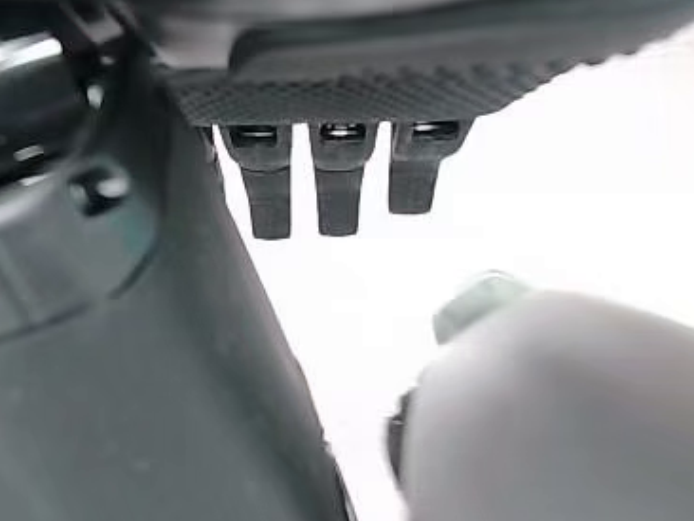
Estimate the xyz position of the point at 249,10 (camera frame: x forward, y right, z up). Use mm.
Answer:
(52, -9, 23)

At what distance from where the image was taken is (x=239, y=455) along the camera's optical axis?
6.6 cm

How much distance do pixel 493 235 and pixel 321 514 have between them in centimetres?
44.6

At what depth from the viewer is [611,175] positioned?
49.8 centimetres

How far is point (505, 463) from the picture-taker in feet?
0.43

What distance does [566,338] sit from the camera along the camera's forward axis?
16.3 centimetres

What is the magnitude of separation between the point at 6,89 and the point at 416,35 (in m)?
0.04

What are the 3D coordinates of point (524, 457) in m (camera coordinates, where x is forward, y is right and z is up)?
(0.133, 0.039, -0.045)

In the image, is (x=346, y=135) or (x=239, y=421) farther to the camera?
(x=346, y=135)

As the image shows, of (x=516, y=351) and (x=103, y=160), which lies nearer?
(x=103, y=160)

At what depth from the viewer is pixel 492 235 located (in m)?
0.50

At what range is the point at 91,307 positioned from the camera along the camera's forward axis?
2.00 inches

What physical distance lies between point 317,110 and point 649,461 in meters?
0.11

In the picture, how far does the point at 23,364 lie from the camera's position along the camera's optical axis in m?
0.05

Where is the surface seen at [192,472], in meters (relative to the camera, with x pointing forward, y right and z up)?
(0.063, -0.018, -0.025)

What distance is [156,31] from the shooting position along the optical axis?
0.174ft

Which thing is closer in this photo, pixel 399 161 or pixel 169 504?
pixel 169 504

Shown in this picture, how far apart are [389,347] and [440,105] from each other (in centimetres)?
43.2

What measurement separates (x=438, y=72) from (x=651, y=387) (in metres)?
0.12

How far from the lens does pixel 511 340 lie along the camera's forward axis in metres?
0.17

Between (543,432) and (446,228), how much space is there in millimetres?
378
